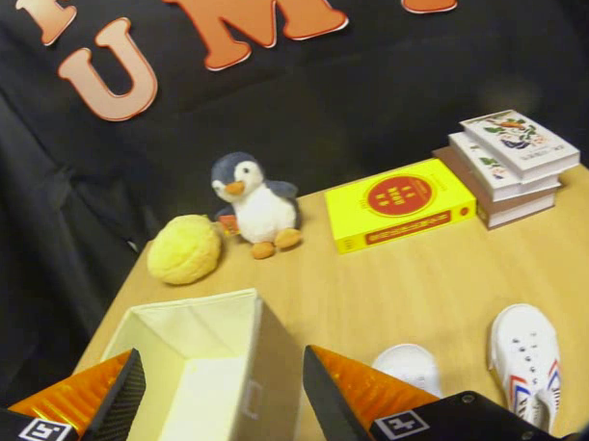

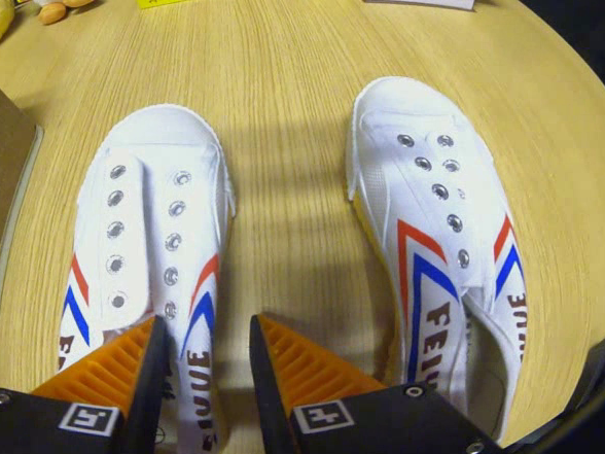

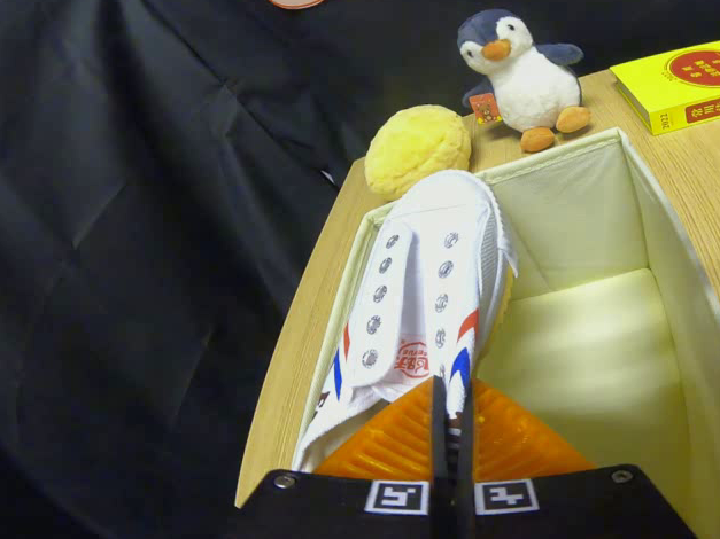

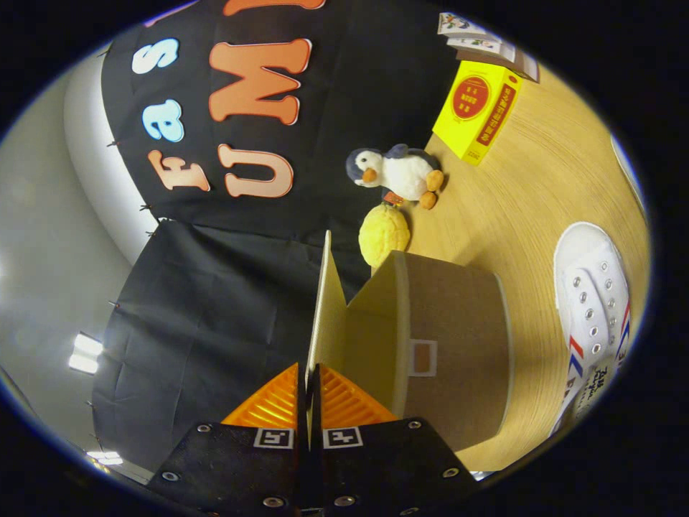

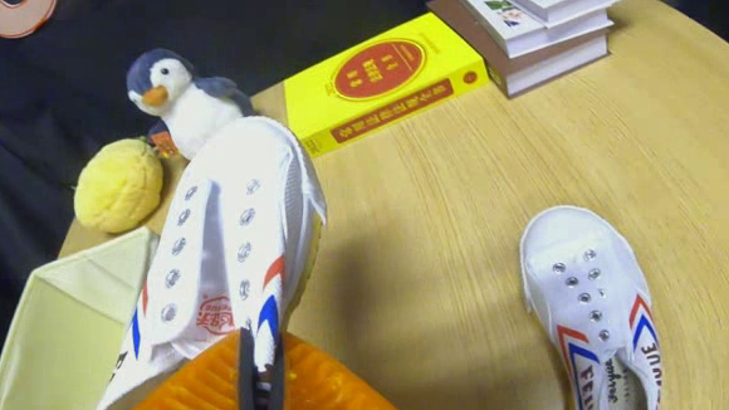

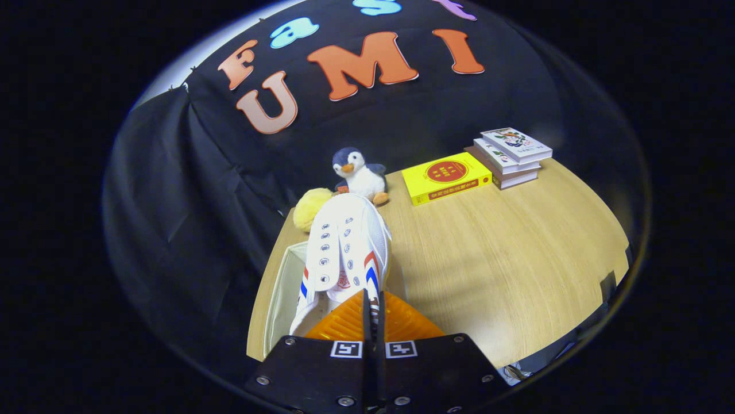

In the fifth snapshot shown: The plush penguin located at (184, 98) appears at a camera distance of 52 centimeters.
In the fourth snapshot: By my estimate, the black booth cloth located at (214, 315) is 93 centimeters from the camera.
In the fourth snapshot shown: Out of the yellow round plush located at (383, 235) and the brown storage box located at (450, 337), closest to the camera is the brown storage box.
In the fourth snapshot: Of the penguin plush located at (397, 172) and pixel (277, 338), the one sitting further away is pixel (277, 338).
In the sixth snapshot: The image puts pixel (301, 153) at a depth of 81 centimeters.
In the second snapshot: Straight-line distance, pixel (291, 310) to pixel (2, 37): 65 centimeters.
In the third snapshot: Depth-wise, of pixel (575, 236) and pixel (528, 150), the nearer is pixel (575, 236).
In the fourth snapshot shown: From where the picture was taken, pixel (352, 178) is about 52 centimeters away.
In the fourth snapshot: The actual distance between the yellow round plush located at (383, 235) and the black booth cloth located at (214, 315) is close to 85 centimeters.
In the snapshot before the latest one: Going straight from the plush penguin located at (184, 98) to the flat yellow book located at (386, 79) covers 29 centimeters.
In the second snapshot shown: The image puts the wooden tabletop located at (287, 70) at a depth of 25 centimeters.
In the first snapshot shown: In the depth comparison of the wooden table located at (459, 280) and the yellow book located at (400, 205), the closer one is the wooden table.
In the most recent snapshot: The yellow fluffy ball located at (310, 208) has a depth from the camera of 56 centimeters.
